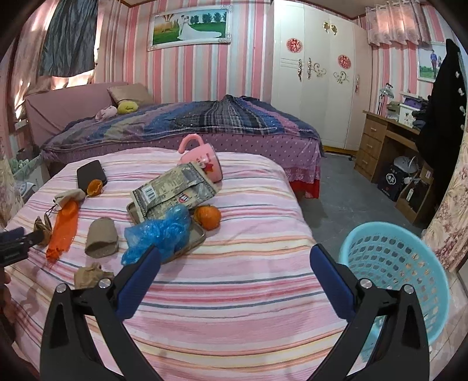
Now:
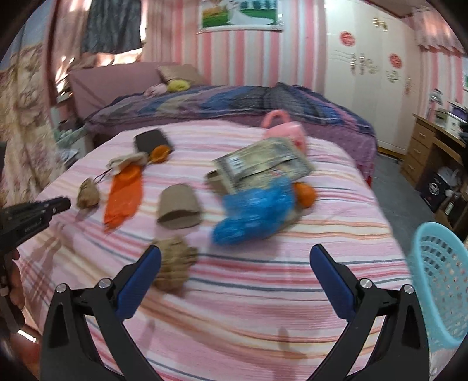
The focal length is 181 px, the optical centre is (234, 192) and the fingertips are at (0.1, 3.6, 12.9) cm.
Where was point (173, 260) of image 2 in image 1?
[89, 282]
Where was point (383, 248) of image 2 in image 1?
[296, 261]
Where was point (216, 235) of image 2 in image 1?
[123, 262]
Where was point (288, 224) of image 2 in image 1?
[191, 247]
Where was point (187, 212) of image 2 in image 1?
[105, 242]
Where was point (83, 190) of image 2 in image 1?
[37, 225]
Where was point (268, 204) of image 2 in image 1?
[159, 233]
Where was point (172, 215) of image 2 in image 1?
[94, 246]
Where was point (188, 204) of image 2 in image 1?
[106, 236]
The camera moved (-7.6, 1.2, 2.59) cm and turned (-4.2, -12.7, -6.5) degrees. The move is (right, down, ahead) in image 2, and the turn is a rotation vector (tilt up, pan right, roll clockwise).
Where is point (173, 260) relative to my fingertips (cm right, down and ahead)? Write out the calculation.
Same point in image 1: (89, 282)
Lens distortion: too large to triangulate
Estimated depth ~ 13.0 cm
Right of the camera ~ -4.8 cm
Down from the camera ~ 5.3 cm
From the fingertips = (right, down, depth) - fingertips = (-4.8, 5.3, 13.0) - (0.1, 3.6, 12.9) = (-4.9, 1.7, 0.1) cm
Would closing now pinch that exact spot? maybe
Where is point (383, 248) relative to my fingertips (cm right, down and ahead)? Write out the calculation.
Same point in image 1: (296, 261)
Lens distortion: too large to triangulate
Estimated depth ~ 15.9 cm
Right of the camera ~ 18.5 cm
Down from the camera ~ 6.9 cm
From the fingertips = (right, down, depth) - fingertips = (18.5, 6.9, 15.9) - (0.1, 3.6, 12.9) = (18.4, 3.3, 3.0) cm
Would closing now pinch that exact spot? no
